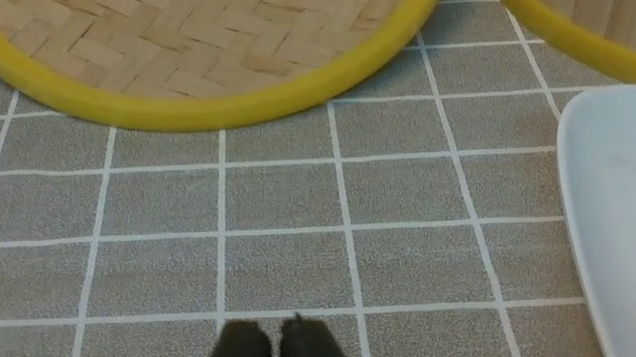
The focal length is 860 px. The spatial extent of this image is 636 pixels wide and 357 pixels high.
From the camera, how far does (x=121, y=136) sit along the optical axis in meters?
0.357

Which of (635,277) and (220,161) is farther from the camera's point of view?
(220,161)

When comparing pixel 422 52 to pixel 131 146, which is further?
pixel 422 52

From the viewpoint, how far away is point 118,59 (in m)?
0.373

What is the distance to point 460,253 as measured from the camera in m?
0.311

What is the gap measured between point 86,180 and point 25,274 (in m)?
0.051

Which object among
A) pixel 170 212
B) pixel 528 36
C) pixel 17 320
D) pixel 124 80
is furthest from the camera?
pixel 528 36

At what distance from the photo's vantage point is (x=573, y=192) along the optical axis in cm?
31.0

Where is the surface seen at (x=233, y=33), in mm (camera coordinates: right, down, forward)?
(-39, -67, 391)

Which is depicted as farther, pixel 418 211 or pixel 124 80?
pixel 124 80

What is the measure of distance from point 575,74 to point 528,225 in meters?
0.102

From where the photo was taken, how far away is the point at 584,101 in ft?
1.091

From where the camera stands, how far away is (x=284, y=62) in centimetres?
37.8

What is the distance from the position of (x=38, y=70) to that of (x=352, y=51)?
0.443 feet

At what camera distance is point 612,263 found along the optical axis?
11.78 inches

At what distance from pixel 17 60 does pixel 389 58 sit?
161 mm

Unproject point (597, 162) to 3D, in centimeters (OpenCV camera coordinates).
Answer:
(10.4, -0.6, 33.0)

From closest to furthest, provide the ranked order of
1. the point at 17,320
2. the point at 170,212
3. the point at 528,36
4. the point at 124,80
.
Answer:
the point at 17,320 → the point at 170,212 → the point at 124,80 → the point at 528,36

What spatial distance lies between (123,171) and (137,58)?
6.2 centimetres

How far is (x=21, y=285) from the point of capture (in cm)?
29.5

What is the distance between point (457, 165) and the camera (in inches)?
13.63

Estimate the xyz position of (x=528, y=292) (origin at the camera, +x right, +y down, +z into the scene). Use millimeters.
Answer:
(71, 39, 298)

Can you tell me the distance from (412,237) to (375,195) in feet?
0.085
